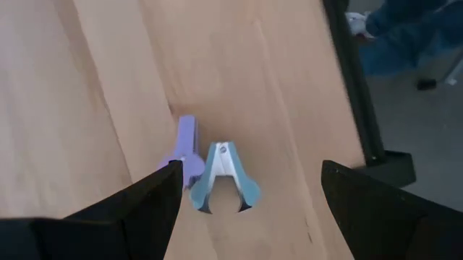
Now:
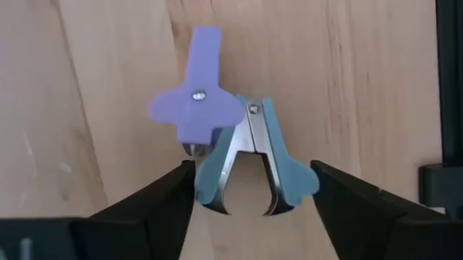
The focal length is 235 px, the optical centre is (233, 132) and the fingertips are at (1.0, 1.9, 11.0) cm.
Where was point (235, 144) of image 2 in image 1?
[214, 172]
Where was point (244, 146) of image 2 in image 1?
[219, 173]
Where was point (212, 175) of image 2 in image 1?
[198, 191]
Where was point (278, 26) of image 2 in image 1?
[234, 95]
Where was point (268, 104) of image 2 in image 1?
[231, 146]
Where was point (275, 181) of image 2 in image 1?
[240, 191]
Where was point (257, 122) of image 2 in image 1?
[225, 157]
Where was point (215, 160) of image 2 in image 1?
[199, 183]
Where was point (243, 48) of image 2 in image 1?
[213, 111]
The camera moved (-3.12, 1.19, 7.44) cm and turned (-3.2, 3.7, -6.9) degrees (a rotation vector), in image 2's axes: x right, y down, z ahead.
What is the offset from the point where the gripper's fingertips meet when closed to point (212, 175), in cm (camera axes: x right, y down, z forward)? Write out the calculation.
Match in image 1: (198, 191)
Lens distortion: small
Without the rotation = (198, 191) rotated by (3.2, -3.7, 6.9) degrees = (177, 172)
Parallax in x = 177 - 212 = -35 px
Pixels from centre = 177 - 233 = -56 px
Depth = (focal length × move right - pixels from centre × move ahead) / parallax = (235 × (-3.12) - (-56) × 7.44) / (-35) = (-733.2 - (-416.64)) / (-35) = -316.56 / (-35) = 9.0 cm
Right of the camera = (x - centre x) × depth / focal length = (212 - 233) × 9.0 / 235 = -0.8 cm
Down from the camera = (y - centre y) × depth / focal length = (175 - 132) × 9.0 / 235 = 1.6 cm
Offset = (right, down, depth) - fingertips = (-0.8, 1.6, 9.0) - (1.0, 1.9, 11.0) = (-1.8, -0.3, -2.0) cm
Is that point where the fingertips would close? yes
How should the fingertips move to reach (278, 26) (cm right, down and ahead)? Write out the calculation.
Match in image 1: (234, 95)
Lens distortion: small
Without the rotation = (234, 95) rotated by (3.2, -3.7, 6.9) degrees = (224, 81)
Parallax in y = 81 - 26 = 55 px
Pixels from centre = 81 - 132 = -51 px
Depth = (focal length × move down - pixels from centre × move ahead) / parallax = (235 × 1.19 - (-51) × 7.44) / 55 = (279.65 - (-379.44)) / 55 = 659.09 / 55 = 12.0 cm
Right of the camera = (x - centre x) × depth / focal length = (278 - 233) × 12.0 / 235 = 2.3 cm
Down from the camera = (y - centre y) × depth / focal length = (26 - 132) × 12.0 / 235 = -5.4 cm
Offset = (right, down, depth) - fingertips = (2.3, -5.4, 12.0) - (1.0, 1.9, 11.0) = (1.3, -7.3, 1.0) cm
Is that point where the fingertips would close? no
